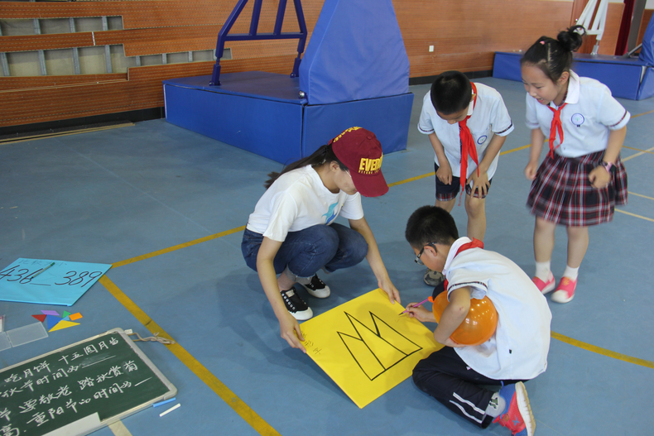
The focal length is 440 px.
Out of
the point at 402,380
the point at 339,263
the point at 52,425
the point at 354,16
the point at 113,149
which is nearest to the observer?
the point at 52,425

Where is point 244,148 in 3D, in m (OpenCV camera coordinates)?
(-0.73, -0.61, 3.86)

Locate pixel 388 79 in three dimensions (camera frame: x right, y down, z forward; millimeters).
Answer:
(501, -1124, 3557)

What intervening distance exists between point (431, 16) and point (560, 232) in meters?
5.75

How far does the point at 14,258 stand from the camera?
205 cm

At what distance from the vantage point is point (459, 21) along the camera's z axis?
7.61 meters

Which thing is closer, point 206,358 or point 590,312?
point 206,358

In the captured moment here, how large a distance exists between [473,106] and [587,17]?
8132mm

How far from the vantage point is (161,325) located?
165 centimetres

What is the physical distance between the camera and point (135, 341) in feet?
5.07

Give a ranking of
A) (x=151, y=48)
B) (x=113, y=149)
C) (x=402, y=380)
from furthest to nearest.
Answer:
(x=151, y=48) > (x=113, y=149) > (x=402, y=380)

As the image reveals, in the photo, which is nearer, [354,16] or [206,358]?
[206,358]

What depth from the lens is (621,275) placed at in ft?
6.72

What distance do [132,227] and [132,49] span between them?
2.98m

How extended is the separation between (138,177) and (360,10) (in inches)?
79.0

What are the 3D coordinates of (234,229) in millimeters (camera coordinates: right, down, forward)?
(-506, 63, 2396)

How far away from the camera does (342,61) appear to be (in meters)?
3.19

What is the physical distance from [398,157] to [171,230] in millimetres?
2075

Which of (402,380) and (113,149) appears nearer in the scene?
(402,380)

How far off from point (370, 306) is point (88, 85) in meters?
4.06

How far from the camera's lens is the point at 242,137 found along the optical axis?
3.81 m

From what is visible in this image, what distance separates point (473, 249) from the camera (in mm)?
1279

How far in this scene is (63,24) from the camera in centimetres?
411
